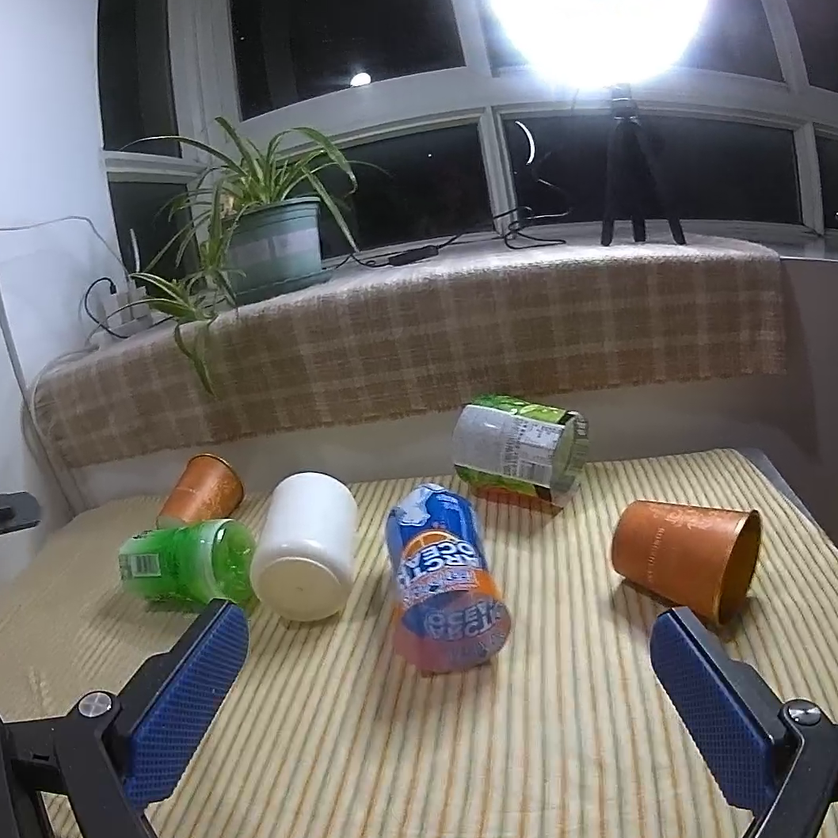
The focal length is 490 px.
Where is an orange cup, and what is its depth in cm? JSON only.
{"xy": [683, 557], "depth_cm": 26.8}
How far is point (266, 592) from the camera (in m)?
0.31
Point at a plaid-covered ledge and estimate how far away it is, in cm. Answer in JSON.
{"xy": [441, 338], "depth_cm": 46.4}
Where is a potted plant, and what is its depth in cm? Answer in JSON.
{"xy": [267, 244], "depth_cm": 54.7}
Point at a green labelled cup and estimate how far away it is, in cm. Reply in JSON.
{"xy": [518, 450], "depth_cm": 40.2}
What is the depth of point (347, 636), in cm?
32.3
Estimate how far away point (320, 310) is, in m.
0.46
